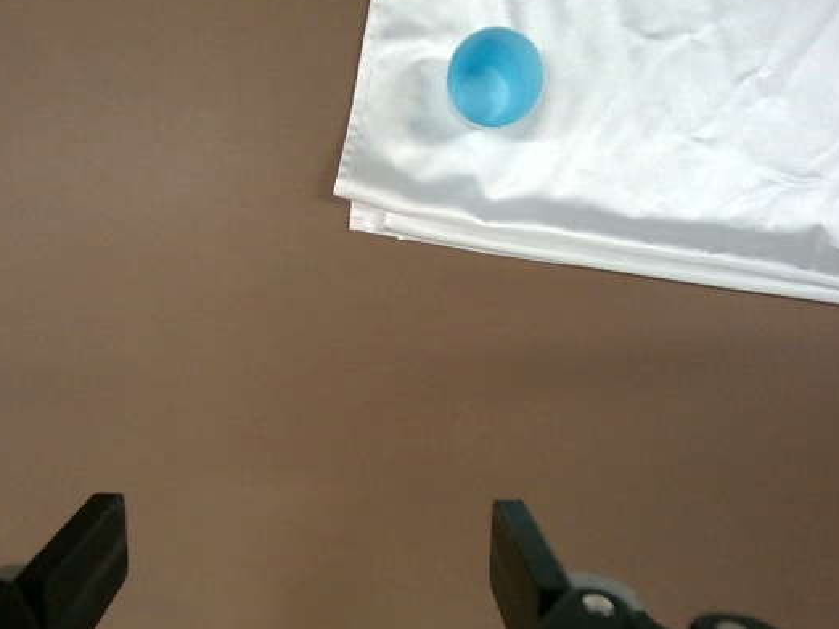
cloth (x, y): (632,108)
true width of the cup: 79 millimeters
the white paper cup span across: not in view
